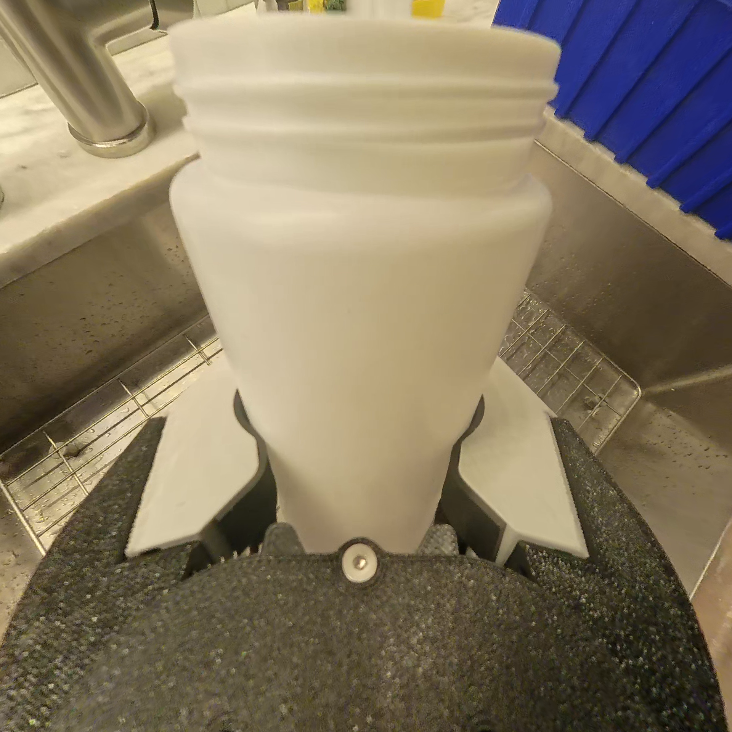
Prompt: Check if the point at (121, 105) is closer to camera than the white plastic bottle at (364, 257). Yes or no?
Response: No.

Prompt: Given 10 cm, is the steel sink at (99, 277) nearer the camera than that? Yes or no?
Response: No.

Prompt: From where this photo was taken, how far away is the point at (87, 103), in centimetres? A rough figure will do.
Response: About 19 cm.

Prompt: From the camera, how far is the point at (71, 61), in centimetres? A rough figure will do.
Response: About 17 cm.

Prompt: Estimate depth: the point at (643, 81). I need it in centimetres. A rough figure will do.
Response: About 22 cm.

Prompt: distance from camera to the point at (688, 283), in centimetres? A rough figure will do.
Response: About 27 cm.

